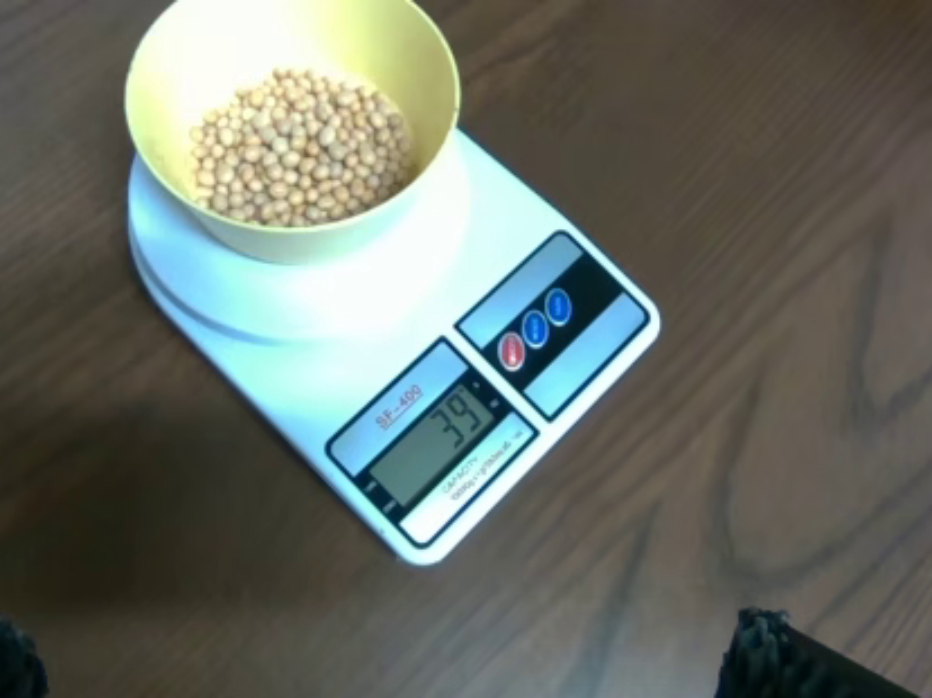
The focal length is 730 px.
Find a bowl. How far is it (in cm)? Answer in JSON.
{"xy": [217, 43], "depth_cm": 29.0}
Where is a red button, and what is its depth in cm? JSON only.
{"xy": [512, 347], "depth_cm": 29.8}
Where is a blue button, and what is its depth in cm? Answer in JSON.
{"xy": [557, 302], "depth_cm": 30.5}
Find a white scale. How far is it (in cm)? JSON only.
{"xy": [422, 352], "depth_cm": 29.4}
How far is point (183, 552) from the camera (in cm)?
28.7
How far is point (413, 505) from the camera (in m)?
0.278
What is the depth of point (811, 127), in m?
0.363
